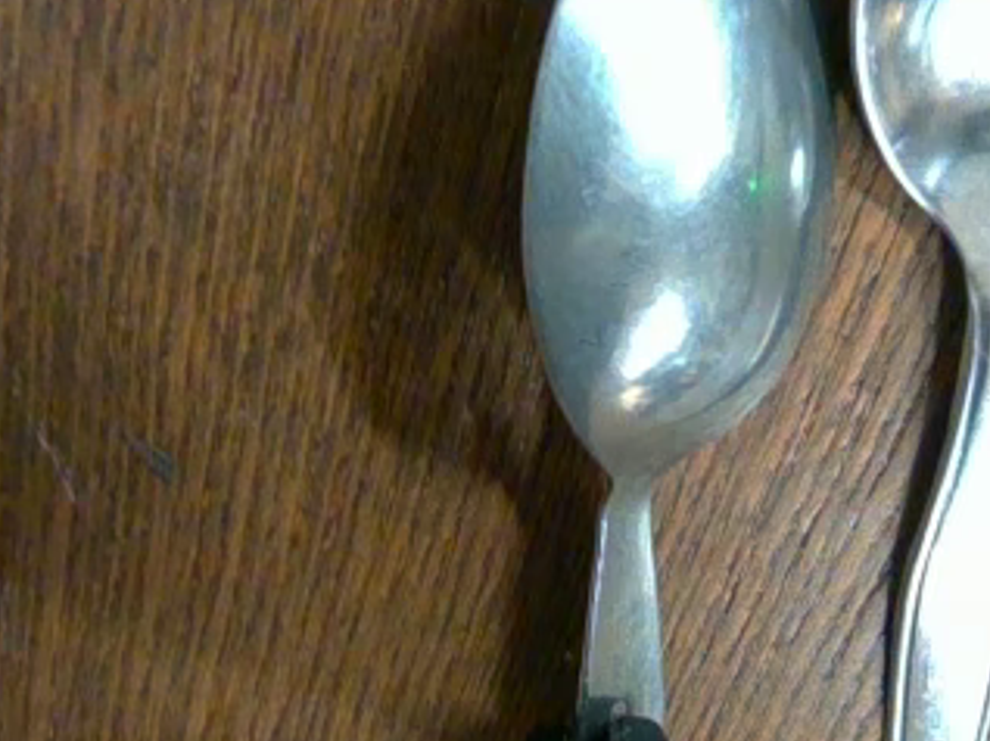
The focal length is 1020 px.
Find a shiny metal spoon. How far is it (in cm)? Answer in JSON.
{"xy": [680, 154], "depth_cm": 7.3}
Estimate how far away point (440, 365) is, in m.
0.084
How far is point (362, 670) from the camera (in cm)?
9.7
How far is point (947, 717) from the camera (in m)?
0.098
